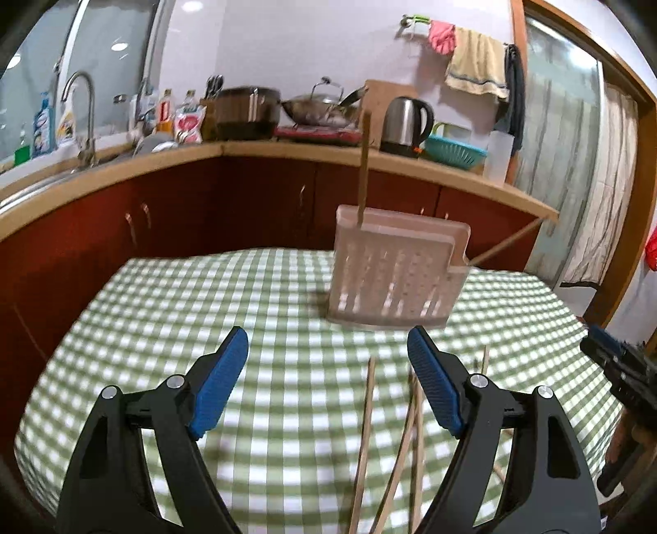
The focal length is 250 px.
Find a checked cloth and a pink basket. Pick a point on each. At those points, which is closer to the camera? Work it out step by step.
Checked cloth: pixel (281, 449), depth: about 18.0 cm
Pink basket: pixel (400, 269), depth: about 28.7 cm
Comparison: 18.0 < 28.7
Closer to the camera: checked cloth
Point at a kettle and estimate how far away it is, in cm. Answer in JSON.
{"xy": [402, 138], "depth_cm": 77.5}
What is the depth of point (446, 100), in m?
0.92
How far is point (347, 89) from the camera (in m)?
1.03
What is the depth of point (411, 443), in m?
0.19
